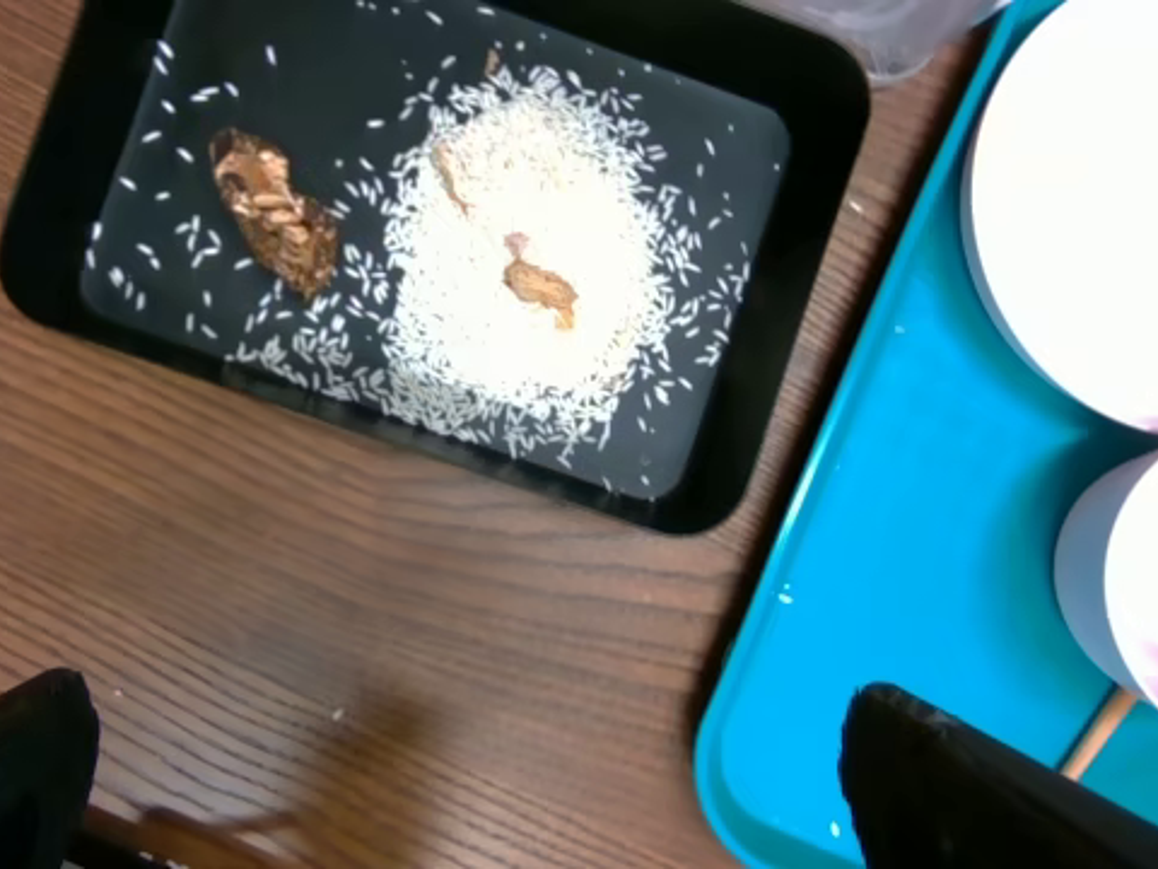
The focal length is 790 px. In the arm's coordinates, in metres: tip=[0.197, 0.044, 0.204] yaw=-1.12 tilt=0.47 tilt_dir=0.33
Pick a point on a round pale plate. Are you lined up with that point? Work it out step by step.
Round pale plate: at (1106, 160)
Going straight down, the gripper lands at: (437, 530)
Gap right in the image: about 0.270 m
Gap up in the image: about 0.153 m
Image right, in the arm's axes = (cos(yaw), sin(yaw)) = (cos(-1.12), sin(-1.12)) = (0.436, -0.900)
Image up, in the arm's axes = (-sin(yaw), cos(yaw)) = (0.900, 0.436)
Move = gap right * image right + gap up * image up = 0.270 * (0.436, -0.900) + 0.153 * (0.900, 0.436) = (0.255, -0.176) m
Goal = tip + move = (0.197, 0.044) + (0.255, -0.176) = (0.452, -0.132) m
Distance to move = sqrt(0.255^2 + (-0.176)^2) = 0.310 m
Lined up (within 0.02 m)? 0.310 >= 0.02, so no
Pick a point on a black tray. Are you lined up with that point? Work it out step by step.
Black tray: at (703, 39)
Going straight down, the gripper lands at: (437, 530)
Gap right in the image: about 0.094 m
Gap up in the image: about 0.183 m
Image right, in the arm's axes = (cos(yaw), sin(yaw)) = (cos(-1.12), sin(-1.12)) = (0.436, -0.900)
Image up, in the arm's axes = (-sin(yaw), cos(yaw)) = (0.900, 0.436)
Move = gap right * image right + gap up * image up = 0.094 * (0.436, -0.900) + 0.183 * (0.900, 0.436) = (0.206, -0.005) m
Goal = tip + move = (0.197, 0.044) + (0.206, -0.005) = (0.403, 0.039) m
Distance to move = sqrt(0.206^2 + (-0.005)^2) = 0.206 m
Lined up (within 0.02 m)? 0.206 >= 0.02, so no
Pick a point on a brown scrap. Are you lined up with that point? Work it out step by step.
Brown scrap: at (290, 230)
Going straight down, the gripper lands at: (437, 530)
Gap right in the image: about -0.054 m
Gap up in the image: about 0.107 m
Image right, in the arm's axes = (cos(yaw), sin(yaw)) = (cos(-1.12), sin(-1.12)) = (0.436, -0.900)
Image up, in the arm's axes = (-sin(yaw), cos(yaw)) = (0.900, 0.436)
Move = gap right * image right + gap up * image up = -0.054 * (0.436, -0.900) + 0.107 * (0.900, 0.436) = (0.073, 0.095) m
Goal = tip + move = (0.197, 0.044) + (0.073, 0.095) = (0.270, 0.139) m
Distance to move = sqrt(0.073^2 + 0.095^2) = 0.120 m
Lined up (within 0.02 m)? 0.120 >= 0.02, so no
